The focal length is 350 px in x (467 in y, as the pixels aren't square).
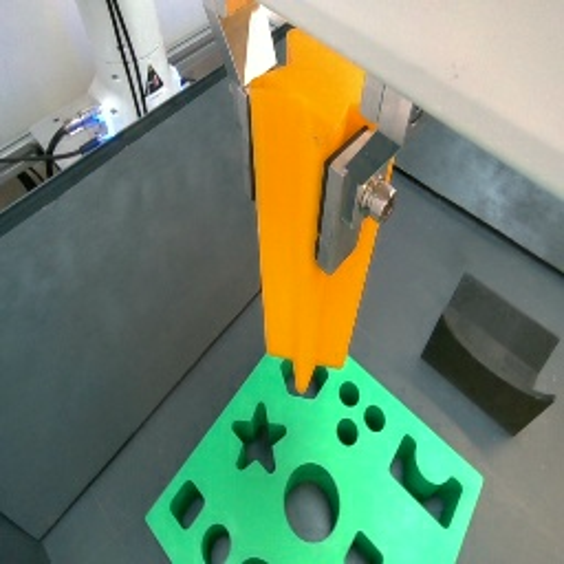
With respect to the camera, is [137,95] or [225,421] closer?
[225,421]

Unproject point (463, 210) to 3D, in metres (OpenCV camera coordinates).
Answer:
(0.307, -0.091, 0.559)

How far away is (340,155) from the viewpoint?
0.13 meters

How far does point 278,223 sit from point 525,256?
52.7cm

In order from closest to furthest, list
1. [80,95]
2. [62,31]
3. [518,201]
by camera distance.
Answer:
[518,201]
[62,31]
[80,95]

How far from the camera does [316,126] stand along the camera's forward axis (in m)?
0.12

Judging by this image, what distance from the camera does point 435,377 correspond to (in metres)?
0.43

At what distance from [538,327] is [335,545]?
325mm

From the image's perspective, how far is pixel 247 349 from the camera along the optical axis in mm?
457

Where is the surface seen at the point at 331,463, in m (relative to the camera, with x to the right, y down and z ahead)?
(0.055, 0.132, 0.338)

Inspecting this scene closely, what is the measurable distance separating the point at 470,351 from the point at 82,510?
1.463 feet

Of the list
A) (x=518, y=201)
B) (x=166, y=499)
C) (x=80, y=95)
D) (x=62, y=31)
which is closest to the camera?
(x=166, y=499)

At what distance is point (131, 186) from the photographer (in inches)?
15.72

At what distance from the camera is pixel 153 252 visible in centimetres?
41.2

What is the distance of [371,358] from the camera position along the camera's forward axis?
0.45 meters

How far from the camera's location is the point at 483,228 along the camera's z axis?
1.802ft

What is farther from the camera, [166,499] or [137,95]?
[137,95]

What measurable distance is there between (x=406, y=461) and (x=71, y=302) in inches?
14.87

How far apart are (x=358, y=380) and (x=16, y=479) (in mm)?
357

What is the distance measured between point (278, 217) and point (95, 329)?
1.008 feet

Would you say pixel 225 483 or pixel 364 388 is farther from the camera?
pixel 364 388

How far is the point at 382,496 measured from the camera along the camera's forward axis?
0.32m

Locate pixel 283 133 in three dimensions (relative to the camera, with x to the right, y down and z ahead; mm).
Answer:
(3, -43, 131)
